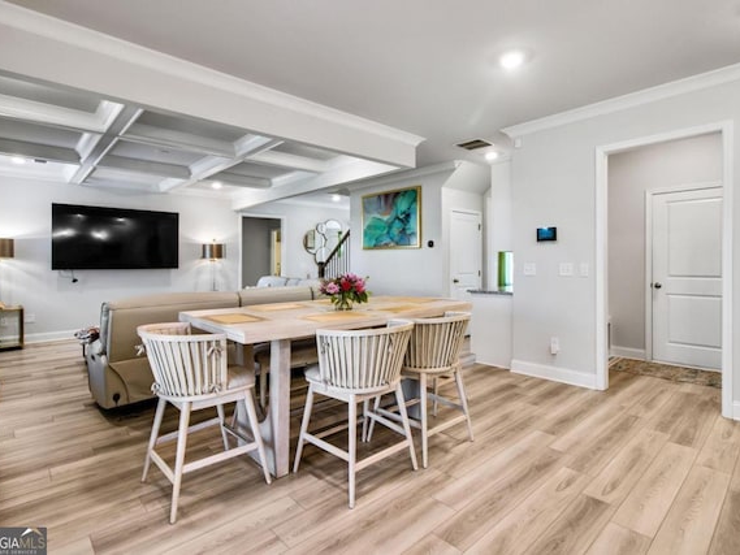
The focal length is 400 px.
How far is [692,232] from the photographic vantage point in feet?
13.7

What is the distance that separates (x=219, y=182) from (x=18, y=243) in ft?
9.52

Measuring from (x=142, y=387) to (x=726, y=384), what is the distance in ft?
14.4

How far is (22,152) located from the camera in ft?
15.3

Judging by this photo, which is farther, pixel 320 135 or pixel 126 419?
pixel 320 135

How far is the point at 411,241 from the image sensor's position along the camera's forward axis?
5.81 meters

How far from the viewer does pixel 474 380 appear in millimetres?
3903

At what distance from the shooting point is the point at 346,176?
5.62m

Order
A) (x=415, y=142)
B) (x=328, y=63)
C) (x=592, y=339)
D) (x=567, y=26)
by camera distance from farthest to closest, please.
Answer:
(x=415, y=142)
(x=592, y=339)
(x=328, y=63)
(x=567, y=26)

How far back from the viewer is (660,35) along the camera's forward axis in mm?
2420

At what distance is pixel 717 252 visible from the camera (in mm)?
4036

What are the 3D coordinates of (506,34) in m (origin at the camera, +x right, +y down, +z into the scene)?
(0.83, -1.48, 2.43)

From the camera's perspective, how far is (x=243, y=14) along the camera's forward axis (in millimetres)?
2266

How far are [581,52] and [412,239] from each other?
3402 mm

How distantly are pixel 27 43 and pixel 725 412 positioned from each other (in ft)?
16.8

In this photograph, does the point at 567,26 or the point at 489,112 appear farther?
the point at 489,112

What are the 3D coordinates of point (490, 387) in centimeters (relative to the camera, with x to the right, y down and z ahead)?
(111, 101, 366)

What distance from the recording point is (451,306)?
3.03 m

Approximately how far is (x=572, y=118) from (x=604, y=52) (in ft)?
3.59

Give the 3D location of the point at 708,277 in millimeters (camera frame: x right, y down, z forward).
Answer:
(3525, 0, 4100)

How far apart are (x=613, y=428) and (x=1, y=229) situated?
772 cm

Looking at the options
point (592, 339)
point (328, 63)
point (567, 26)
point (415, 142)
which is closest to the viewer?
point (567, 26)
